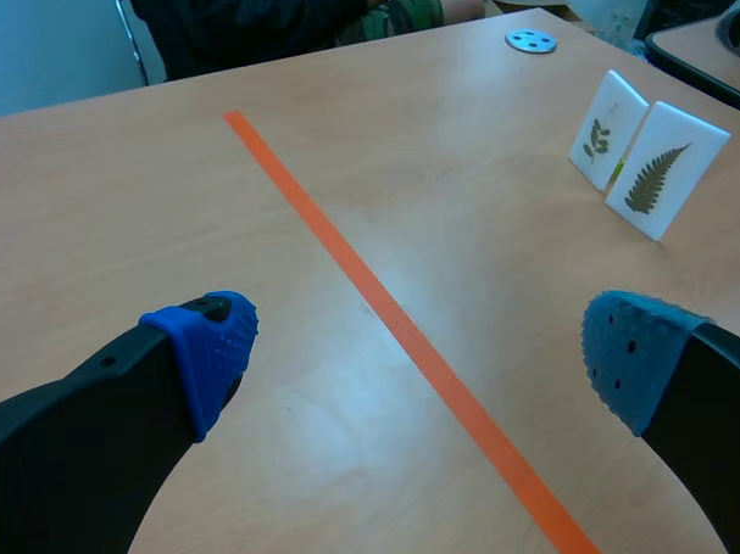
The range from the camera to the leafy sprig seen at (601,134) is 47 centimetres.
The distance between the lens and the fern frond seen at (663,173) is 41 centimetres.
Of the two, point (56,150) and point (701,335), the farther is point (56,150).
Point (718,72) is at a depth of 68 centimetres.
